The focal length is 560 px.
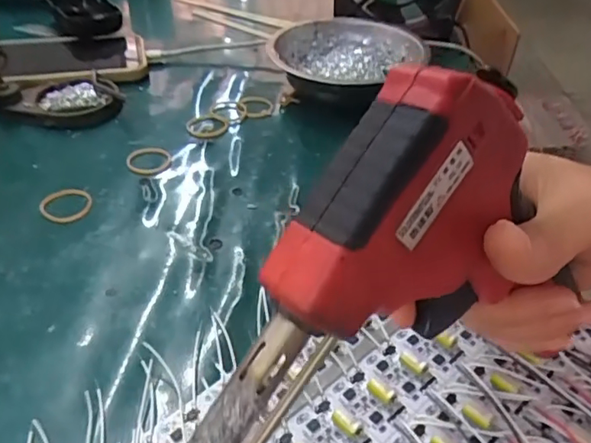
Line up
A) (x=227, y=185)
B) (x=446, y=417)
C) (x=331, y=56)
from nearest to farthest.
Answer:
(x=446, y=417)
(x=227, y=185)
(x=331, y=56)

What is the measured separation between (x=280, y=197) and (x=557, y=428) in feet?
0.664

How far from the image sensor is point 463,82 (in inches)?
6.00

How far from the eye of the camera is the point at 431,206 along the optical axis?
0.159 metres

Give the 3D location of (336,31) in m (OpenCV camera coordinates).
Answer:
(0.036, -0.167, 0.491)

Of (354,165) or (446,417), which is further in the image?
(446,417)

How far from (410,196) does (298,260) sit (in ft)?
0.117

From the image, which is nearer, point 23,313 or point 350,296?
point 350,296

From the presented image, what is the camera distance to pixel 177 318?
284 mm

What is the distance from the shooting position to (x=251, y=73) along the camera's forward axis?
0.542m

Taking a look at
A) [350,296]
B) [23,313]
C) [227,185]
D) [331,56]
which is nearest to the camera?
[350,296]

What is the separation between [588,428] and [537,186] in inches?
4.51

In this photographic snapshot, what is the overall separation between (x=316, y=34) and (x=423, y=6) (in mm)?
128

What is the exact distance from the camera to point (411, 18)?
0.556 metres

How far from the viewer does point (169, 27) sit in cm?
75.6

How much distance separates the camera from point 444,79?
0.151 metres

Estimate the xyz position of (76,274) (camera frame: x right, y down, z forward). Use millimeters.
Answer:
(-121, 29, 308)

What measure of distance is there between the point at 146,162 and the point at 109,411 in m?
0.195

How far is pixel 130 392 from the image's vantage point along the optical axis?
0.253 metres

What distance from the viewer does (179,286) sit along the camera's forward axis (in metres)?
0.300

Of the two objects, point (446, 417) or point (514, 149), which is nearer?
point (514, 149)

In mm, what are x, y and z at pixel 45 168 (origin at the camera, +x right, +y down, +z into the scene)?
(-175, -37, 390)

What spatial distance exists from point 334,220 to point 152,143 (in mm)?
293
